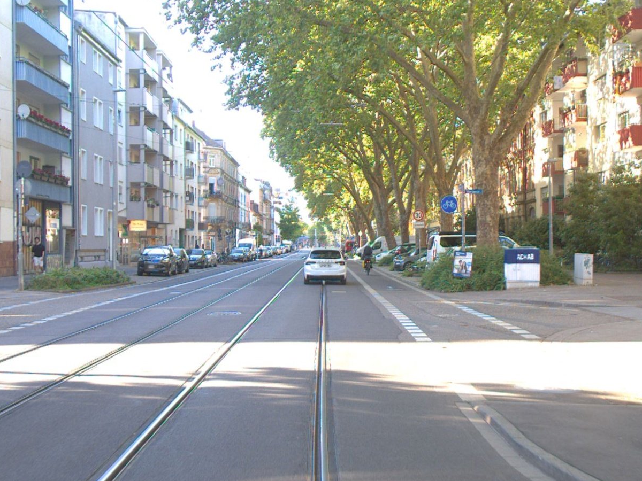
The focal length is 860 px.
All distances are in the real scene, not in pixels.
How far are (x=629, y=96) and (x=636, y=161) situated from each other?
593cm

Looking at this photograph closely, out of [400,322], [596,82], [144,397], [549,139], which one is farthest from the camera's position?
[549,139]

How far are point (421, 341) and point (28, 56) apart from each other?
129 feet

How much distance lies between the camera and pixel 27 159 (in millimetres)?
46952

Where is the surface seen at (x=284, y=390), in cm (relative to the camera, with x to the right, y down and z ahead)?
(-38, 151, 908)

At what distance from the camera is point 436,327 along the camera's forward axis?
53.6 feet

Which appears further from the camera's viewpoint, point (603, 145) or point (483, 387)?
point (603, 145)

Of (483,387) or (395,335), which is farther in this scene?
(395,335)

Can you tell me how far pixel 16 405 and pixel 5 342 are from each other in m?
6.24

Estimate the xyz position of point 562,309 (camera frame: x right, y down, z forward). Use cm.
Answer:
(589, 161, 2097)

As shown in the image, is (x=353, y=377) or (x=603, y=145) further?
(x=603, y=145)

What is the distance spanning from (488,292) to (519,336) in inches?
569

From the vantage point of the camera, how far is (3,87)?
41084 mm

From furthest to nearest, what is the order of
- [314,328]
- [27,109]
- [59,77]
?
[59,77] → [27,109] → [314,328]

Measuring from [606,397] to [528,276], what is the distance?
20.8 m

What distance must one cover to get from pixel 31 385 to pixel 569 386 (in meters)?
6.11

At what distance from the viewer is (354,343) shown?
13591 millimetres

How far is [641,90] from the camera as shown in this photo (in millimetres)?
44287

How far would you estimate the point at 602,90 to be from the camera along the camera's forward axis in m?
52.4

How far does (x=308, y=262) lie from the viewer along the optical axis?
33.8 m

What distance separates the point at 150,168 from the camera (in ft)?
236

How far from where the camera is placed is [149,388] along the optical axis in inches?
373

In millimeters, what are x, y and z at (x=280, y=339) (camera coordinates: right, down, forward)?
(-677, 1550, 14251)
